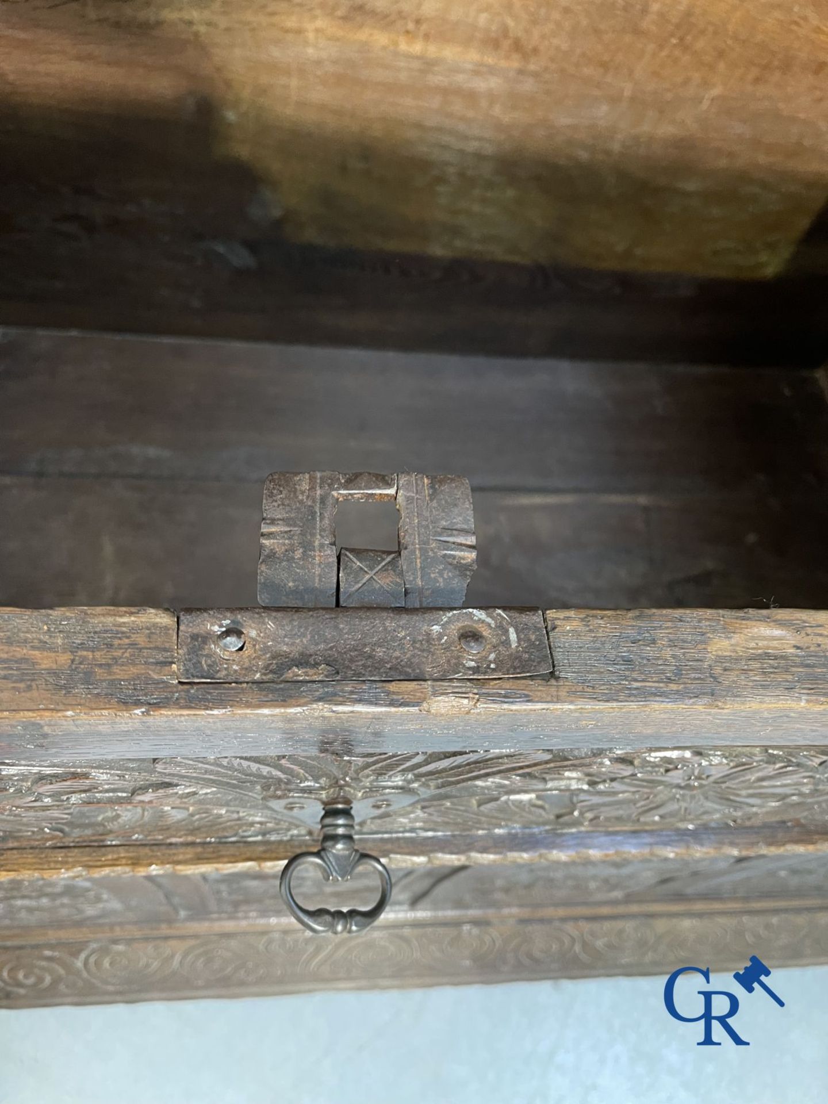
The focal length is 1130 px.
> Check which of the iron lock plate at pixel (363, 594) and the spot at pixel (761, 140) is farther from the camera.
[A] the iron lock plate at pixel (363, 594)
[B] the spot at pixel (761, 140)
[B]
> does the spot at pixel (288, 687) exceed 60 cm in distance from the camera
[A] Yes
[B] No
[B]
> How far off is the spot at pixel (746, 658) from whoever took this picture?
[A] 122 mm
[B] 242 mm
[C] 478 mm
[C]
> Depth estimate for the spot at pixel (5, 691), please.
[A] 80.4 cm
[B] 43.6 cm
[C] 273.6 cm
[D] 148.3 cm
[B]
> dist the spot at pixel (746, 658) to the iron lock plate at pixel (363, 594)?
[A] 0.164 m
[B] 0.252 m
[A]
